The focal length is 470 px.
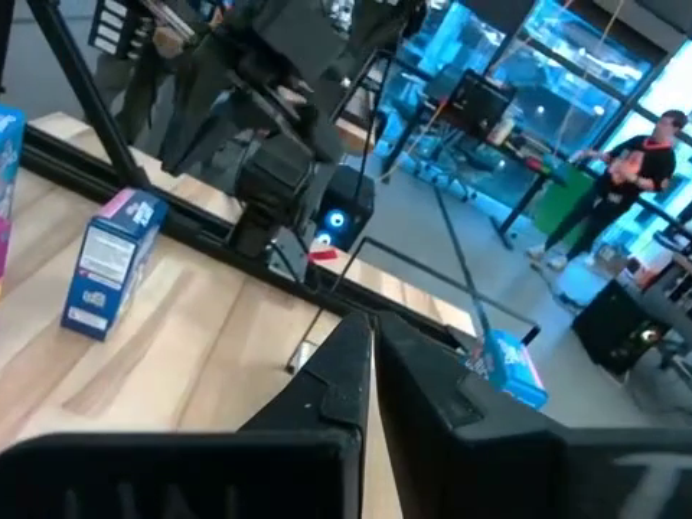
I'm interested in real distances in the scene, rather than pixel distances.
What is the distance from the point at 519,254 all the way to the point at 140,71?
373.9cm

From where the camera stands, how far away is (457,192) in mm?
4448

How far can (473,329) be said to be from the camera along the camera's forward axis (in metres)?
0.82

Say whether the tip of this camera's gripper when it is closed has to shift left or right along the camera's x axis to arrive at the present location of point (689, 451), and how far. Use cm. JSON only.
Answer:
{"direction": "right", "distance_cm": 1.7}

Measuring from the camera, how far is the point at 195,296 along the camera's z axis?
1.772 feet

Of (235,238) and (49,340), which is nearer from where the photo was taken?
(49,340)

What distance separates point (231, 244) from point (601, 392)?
294.7 centimetres

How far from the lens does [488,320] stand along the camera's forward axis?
2989mm

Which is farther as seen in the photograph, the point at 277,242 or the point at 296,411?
the point at 277,242

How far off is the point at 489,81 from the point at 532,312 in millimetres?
1826

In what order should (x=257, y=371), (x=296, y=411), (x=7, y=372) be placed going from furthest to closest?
(x=257, y=371) > (x=7, y=372) > (x=296, y=411)

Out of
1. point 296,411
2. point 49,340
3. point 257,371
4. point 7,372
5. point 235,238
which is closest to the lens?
point 296,411

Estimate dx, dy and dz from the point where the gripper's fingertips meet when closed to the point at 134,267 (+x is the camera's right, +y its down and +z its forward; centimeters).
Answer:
(-19.3, -1.1, 29.8)

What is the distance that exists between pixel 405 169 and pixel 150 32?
3.07m

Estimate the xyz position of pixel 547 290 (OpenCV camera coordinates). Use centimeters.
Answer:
(169.6, 26.1, 399.2)

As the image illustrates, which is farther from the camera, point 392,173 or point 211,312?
point 392,173

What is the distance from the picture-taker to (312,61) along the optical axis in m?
0.29

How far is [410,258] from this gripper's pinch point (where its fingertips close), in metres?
3.01

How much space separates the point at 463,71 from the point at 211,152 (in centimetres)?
384.0

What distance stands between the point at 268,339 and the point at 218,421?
135 millimetres

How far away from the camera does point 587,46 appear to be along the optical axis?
12.402ft

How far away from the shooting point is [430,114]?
394.6 centimetres

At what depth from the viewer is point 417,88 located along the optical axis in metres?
3.90

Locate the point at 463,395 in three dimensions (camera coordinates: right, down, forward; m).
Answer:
(0.017, 0.019, 0.067)

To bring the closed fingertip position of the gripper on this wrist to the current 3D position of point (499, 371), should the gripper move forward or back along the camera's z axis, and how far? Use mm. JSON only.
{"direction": "forward", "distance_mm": 294}

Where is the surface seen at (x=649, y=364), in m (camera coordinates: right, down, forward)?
(2.156, 0.742, 3.357)

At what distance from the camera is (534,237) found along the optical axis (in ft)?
14.63
